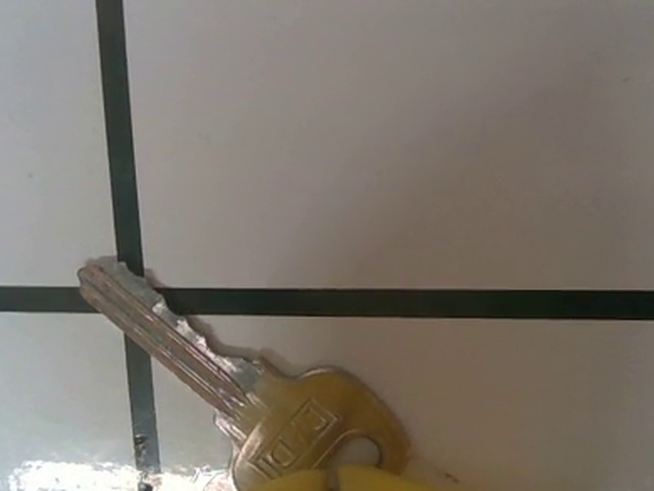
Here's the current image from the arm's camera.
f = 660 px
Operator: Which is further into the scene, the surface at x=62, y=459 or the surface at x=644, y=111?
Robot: The surface at x=62, y=459 is the farther one.
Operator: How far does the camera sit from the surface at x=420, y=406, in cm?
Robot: I'd say 9.3cm.
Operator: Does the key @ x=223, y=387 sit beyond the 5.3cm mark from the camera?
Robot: Yes
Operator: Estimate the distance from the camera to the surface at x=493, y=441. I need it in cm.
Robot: Roughly 9.2cm from the viewpoint.
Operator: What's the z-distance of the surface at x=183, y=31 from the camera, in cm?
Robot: 8.8cm, roughly.
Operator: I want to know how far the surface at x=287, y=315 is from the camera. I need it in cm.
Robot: It's roughly 9.3cm from the lens.
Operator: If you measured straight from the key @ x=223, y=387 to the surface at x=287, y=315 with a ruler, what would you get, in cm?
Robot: They're about 1.5cm apart.
